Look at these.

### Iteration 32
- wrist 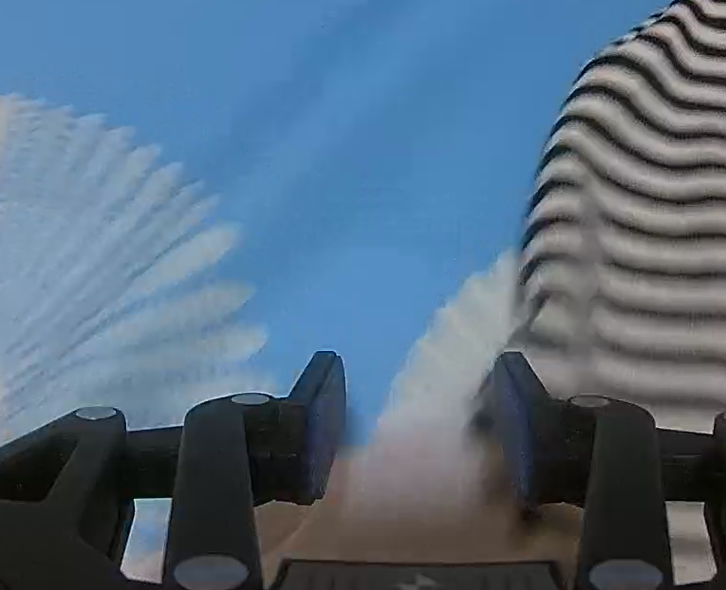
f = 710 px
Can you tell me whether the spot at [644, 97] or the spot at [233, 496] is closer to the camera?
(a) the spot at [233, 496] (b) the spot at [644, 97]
(a)

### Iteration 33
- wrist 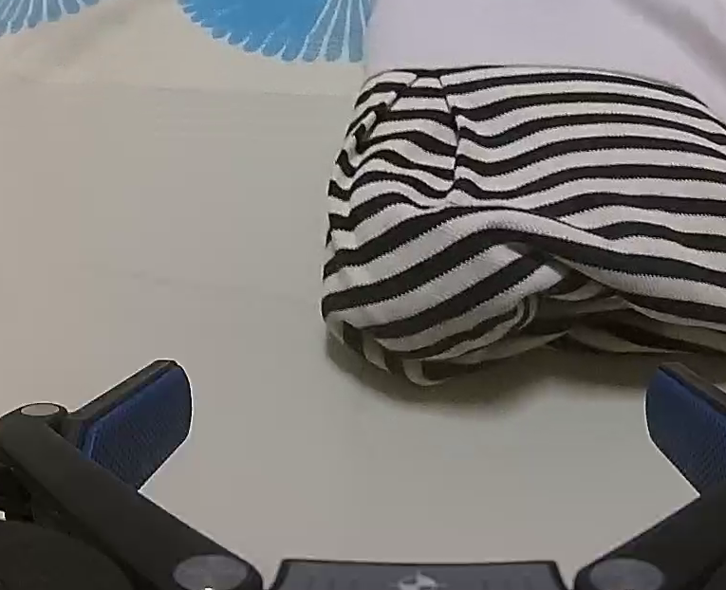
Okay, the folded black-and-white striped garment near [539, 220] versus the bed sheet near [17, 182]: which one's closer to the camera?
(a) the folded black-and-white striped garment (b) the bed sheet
(a)
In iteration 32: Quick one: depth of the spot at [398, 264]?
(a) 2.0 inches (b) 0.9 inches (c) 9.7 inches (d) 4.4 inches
(c)
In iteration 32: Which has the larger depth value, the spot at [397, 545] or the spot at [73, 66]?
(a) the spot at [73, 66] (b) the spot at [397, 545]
(a)
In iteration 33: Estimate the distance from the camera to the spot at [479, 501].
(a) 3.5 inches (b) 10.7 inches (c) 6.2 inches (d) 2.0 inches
(b)
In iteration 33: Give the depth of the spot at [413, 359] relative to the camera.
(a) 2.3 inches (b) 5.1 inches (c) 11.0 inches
(c)
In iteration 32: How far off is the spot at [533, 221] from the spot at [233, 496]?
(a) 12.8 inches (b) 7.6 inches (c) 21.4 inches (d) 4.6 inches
(b)
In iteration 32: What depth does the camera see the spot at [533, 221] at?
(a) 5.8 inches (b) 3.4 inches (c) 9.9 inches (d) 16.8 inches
(c)
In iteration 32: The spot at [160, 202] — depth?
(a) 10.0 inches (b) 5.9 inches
(a)
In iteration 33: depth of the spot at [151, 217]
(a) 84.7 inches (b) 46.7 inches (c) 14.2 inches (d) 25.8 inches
(c)
